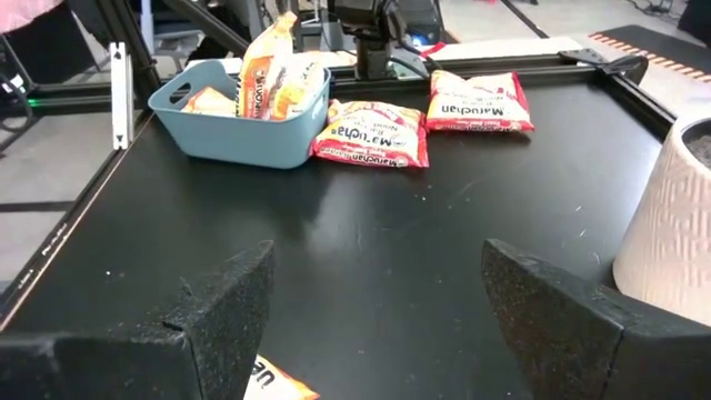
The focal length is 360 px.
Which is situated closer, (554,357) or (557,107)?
(554,357)

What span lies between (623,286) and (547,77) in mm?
394

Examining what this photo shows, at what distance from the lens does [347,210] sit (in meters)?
0.389

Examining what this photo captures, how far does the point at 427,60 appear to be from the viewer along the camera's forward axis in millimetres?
599

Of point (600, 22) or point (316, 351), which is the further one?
point (600, 22)

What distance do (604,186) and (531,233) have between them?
0.122 meters

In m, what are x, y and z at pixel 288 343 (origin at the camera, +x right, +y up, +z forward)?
(-0.051, -0.115, 0.285)

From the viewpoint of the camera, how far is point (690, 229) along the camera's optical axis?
0.225 m

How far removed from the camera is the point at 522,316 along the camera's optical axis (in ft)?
0.282

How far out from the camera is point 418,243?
35.1 centimetres

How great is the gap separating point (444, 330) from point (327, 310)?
9.7cm

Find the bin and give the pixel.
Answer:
[244, 139]

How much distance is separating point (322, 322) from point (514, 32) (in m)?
3.241

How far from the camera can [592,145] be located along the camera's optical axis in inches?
17.78

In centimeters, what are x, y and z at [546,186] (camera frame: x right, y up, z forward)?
(21.5, 1.4, 40.2)

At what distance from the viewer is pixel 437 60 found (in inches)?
23.88

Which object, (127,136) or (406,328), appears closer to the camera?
(406,328)

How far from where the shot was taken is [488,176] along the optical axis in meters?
0.420
